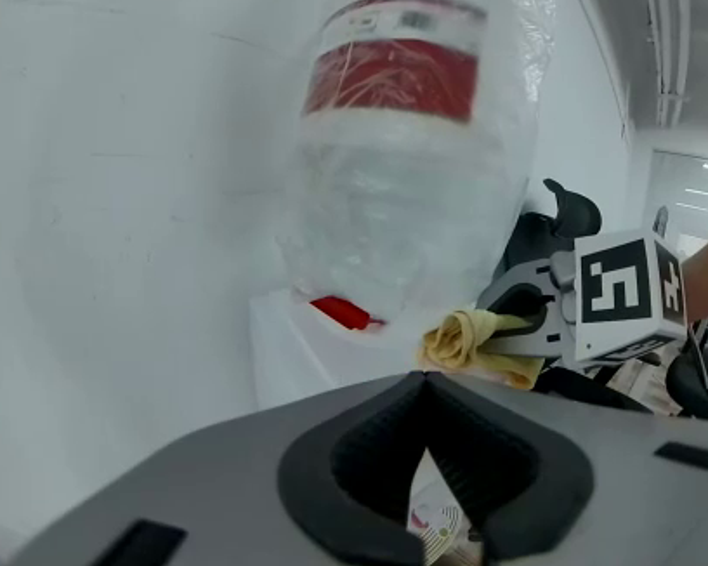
- How far back from the lens is the surface at (325, 202)?
Options: 110 millimeters | 289 millimeters | 68 millimeters | 178 millimeters
- 178 millimeters
- what depth is the surface at (290, 233) at
Options: 129 millimeters | 202 millimeters
- 202 millimeters
- From the camera, how far is the surface at (332, 401)?
Options: 404 millimeters | 87 millimeters | 187 millimeters | 40 millimeters
- 87 millimeters
